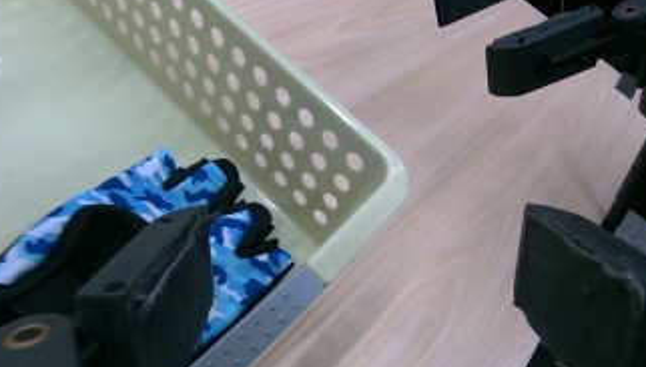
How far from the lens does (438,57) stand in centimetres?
38.9

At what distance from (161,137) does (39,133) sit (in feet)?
0.20

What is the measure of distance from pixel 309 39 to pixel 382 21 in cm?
8.5

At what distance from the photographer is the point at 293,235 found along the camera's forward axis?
239 millimetres

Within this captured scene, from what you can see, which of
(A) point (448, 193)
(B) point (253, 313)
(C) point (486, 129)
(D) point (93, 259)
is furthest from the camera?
(C) point (486, 129)

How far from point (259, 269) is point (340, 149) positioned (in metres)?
0.07

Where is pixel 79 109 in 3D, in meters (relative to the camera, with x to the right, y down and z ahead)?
(-0.136, -0.041, 0.247)

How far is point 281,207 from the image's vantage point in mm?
244

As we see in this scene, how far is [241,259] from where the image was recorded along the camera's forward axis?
20.1 cm

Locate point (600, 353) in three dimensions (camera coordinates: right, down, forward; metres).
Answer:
(0.045, 0.027, 0.068)

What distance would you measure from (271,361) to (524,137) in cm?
27.7

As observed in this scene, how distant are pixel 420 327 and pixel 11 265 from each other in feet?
0.62

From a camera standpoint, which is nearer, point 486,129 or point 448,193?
point 448,193

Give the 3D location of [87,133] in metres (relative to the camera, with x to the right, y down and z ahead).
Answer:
(-0.128, -0.027, 0.240)

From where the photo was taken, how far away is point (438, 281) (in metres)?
0.26

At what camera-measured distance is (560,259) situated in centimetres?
7.8

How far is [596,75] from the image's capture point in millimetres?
460

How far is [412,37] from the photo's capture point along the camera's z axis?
0.40 meters

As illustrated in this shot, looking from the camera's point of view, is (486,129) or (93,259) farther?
(486,129)

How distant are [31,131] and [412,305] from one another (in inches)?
8.83

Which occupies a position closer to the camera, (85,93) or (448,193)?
(85,93)

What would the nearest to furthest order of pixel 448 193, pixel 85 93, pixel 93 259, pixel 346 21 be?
pixel 93 259
pixel 85 93
pixel 448 193
pixel 346 21

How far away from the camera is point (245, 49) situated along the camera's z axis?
0.20 metres
